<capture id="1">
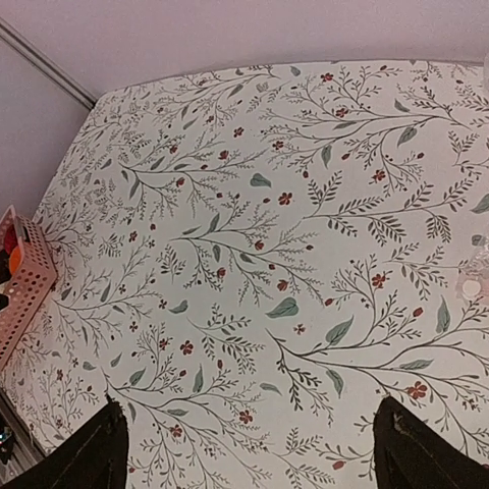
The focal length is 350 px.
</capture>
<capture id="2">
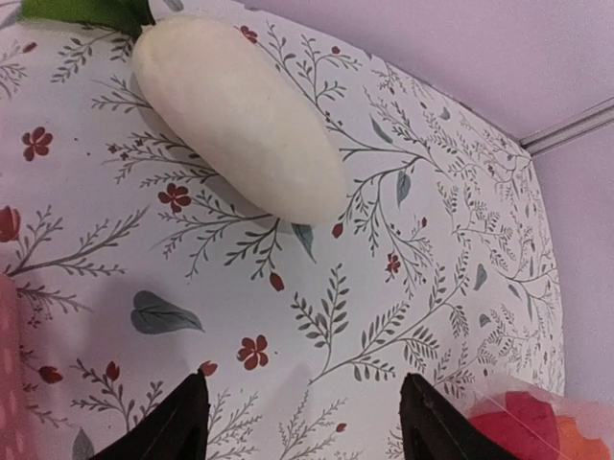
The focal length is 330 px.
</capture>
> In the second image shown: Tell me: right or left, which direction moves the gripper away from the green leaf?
Right
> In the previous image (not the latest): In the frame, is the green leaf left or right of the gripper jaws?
Right
